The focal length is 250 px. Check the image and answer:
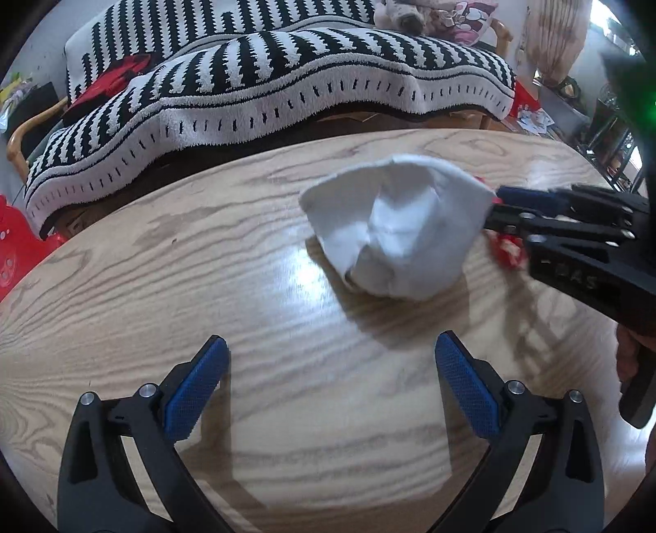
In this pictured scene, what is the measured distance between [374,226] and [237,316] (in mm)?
84

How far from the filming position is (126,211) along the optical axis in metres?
0.172

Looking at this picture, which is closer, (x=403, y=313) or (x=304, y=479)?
(x=304, y=479)

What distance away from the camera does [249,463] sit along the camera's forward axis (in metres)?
0.087

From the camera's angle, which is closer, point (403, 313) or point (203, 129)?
point (403, 313)

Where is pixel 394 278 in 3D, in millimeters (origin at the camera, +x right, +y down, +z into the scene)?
(25, 5, 95)

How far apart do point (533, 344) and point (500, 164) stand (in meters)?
0.179

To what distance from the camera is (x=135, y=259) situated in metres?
0.145

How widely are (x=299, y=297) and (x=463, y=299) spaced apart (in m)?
0.091

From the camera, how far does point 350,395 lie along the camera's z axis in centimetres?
10.4

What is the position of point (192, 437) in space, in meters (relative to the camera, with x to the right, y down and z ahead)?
(-0.068, 0.085, 0.091)

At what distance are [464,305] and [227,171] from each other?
19.8cm

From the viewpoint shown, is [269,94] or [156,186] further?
[156,186]

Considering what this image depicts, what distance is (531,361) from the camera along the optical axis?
104mm

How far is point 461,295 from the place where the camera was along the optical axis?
0.128m

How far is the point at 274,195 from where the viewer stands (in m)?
0.168

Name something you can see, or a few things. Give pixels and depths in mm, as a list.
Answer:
- white pouch (398,234): 87 mm
- table (164,287): 134 mm

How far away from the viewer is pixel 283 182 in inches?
6.90
